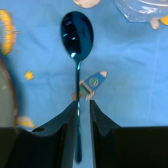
The shiny blue spoon near (77,33) is located eight centimetres from the end effector's fingertips.
